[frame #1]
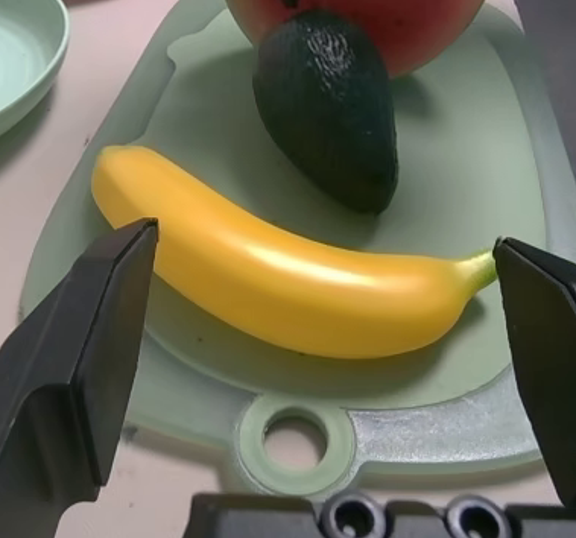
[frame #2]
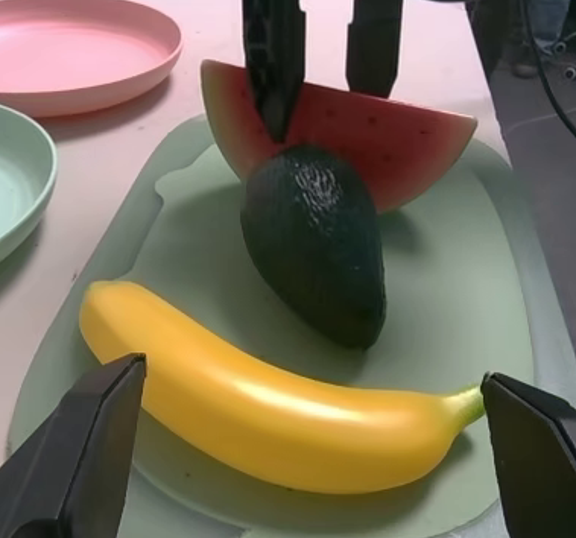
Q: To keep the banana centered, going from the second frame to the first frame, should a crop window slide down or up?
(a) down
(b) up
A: (b)
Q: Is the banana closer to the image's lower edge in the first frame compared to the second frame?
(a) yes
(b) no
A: (b)
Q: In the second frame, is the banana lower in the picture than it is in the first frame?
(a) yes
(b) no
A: (a)
